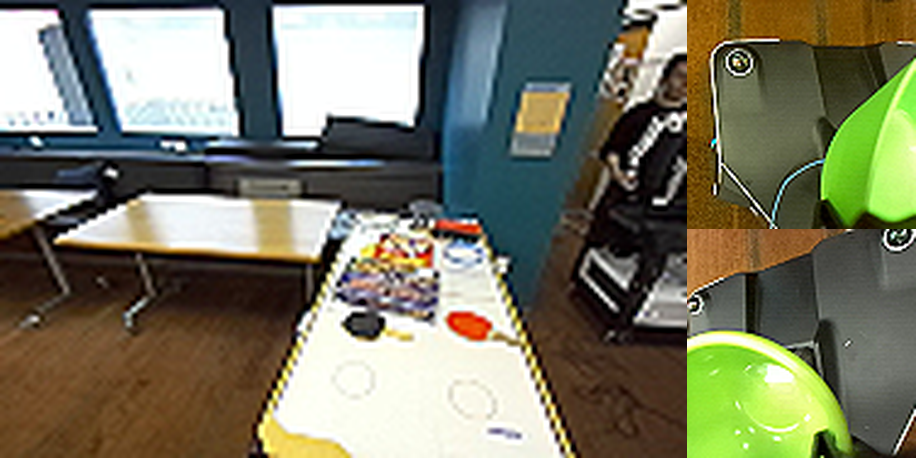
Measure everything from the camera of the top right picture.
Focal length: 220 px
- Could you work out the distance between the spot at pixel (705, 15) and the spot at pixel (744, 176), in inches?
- About 22.7 in, straight-line.
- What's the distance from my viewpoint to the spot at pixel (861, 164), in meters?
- The camera is 0.114 m from the spot at pixel (861, 164).
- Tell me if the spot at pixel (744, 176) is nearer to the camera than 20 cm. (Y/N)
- N
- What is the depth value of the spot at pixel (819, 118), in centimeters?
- That's 48.5 cm.
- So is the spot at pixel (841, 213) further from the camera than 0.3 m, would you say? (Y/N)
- N
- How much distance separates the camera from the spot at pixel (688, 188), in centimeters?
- About 65.0 cm.
